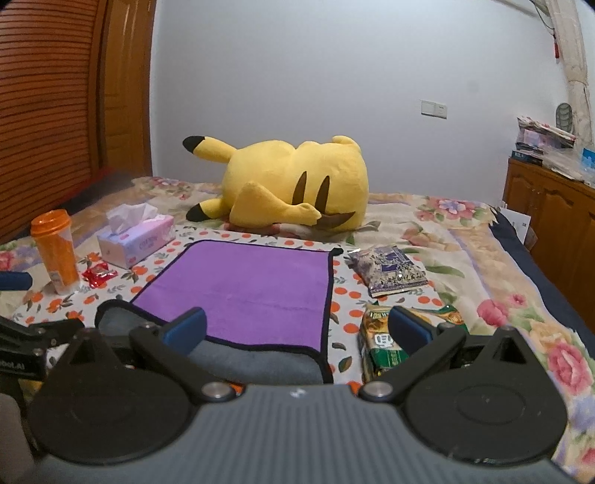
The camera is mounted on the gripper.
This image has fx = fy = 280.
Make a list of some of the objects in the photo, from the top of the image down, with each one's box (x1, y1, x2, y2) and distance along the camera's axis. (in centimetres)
1. wooden door: [100, 0, 154, 176], 139.3 cm
2. white wall switch: [421, 100, 447, 119], 140.0 cm
3. yellow plush toy: [183, 136, 369, 231], 63.3 cm
4. wooden door: [503, 164, 541, 225], 123.5 cm
5. floral bedspread: [0, 178, 595, 483], 53.2 cm
6. pink tissue box: [97, 215, 175, 268], 43.3 cm
7. purple cloth mat: [133, 240, 332, 355], 40.7 cm
8. red candy wrapper: [82, 262, 118, 289], 39.8 cm
9. green snack bag: [358, 304, 407, 383], 26.3 cm

